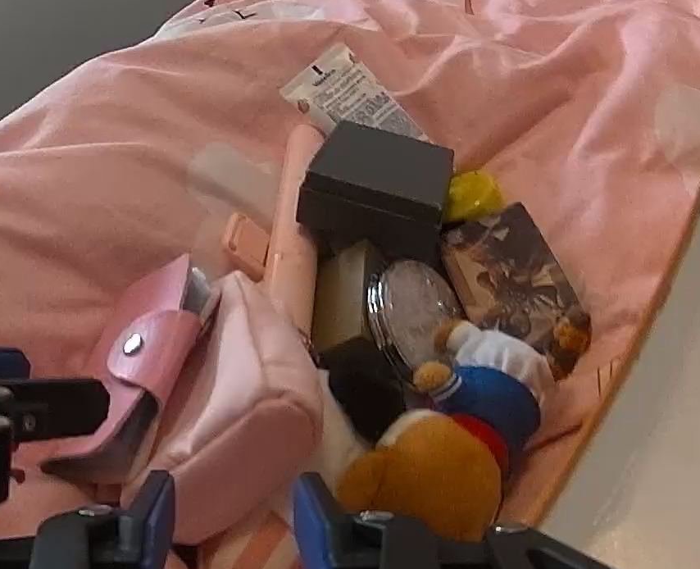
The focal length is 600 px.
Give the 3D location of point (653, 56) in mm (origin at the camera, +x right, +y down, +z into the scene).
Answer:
(223, -163, 380)

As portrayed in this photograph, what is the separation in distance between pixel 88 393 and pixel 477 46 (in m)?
0.358

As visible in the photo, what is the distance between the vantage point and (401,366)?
11.15 inches

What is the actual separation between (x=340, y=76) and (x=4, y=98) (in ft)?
4.152

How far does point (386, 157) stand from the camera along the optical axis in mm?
332

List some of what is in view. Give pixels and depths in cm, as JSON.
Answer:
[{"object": "tilted wallet", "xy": [147, 355], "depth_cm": 23.3}, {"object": "brown plush bear", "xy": [434, 462], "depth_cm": 22.1}]

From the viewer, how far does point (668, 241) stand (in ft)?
1.060

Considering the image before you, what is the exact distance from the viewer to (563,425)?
27.6cm

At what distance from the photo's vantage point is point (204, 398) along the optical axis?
22.0 cm

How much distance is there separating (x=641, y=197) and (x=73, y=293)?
32.7 centimetres

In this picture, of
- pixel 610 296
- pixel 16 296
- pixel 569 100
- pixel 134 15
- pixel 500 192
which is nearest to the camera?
pixel 16 296

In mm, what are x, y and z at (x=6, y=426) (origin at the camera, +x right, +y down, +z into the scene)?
(-73, 30, 114)

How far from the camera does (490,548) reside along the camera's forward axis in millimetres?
86

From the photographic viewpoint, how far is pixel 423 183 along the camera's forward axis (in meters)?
0.319

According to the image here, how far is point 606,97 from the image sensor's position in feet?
1.251

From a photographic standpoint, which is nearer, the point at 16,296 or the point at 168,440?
the point at 168,440

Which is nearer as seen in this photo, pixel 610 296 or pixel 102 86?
pixel 610 296

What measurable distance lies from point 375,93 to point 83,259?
0.211 metres
